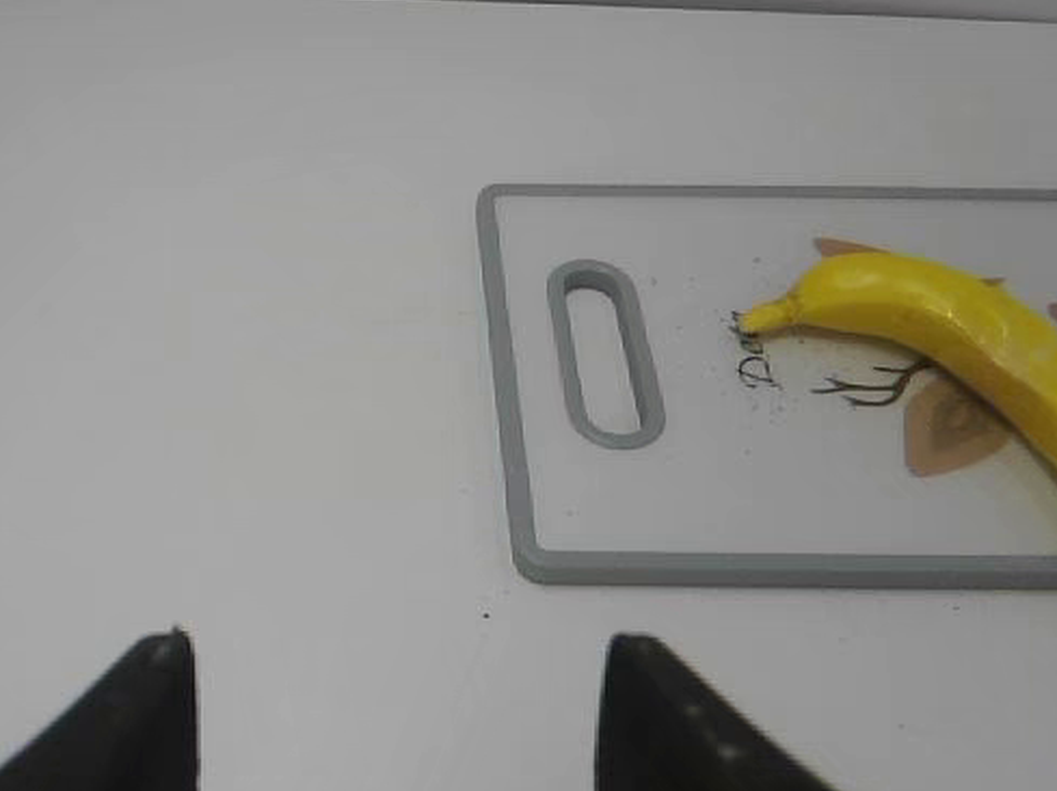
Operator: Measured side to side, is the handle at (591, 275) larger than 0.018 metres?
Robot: yes
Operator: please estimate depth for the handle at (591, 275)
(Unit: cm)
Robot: It's 49.0 centimetres away.
